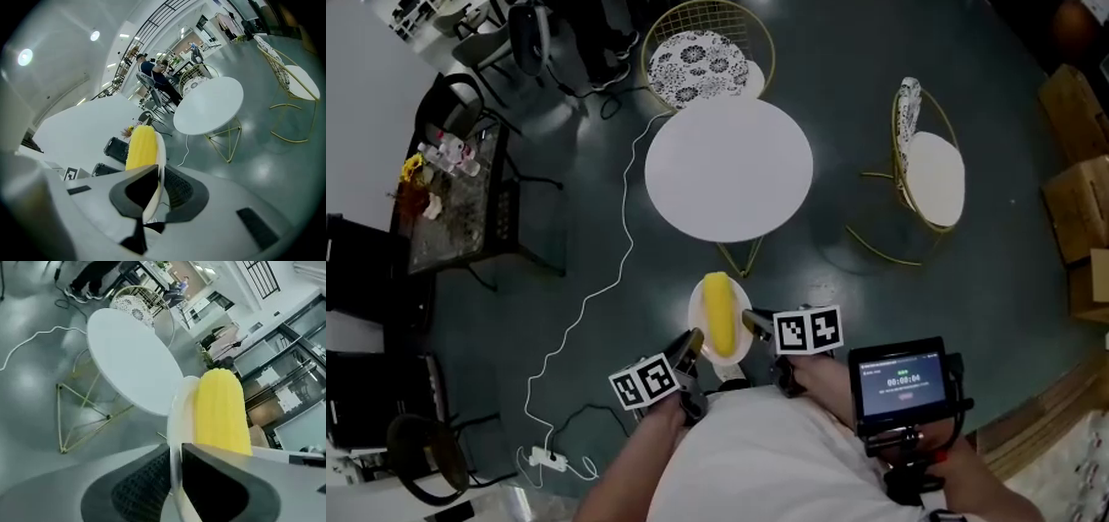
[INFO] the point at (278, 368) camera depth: 3.47 metres
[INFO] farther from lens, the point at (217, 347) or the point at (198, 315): the point at (198, 315)
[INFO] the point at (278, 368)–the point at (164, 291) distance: 3.52 metres
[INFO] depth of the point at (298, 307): 3.35 metres
